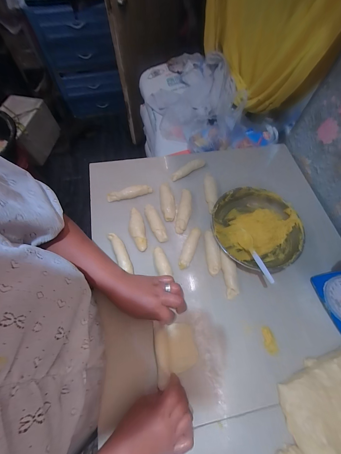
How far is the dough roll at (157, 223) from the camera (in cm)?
49.8
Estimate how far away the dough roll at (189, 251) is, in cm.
47.1
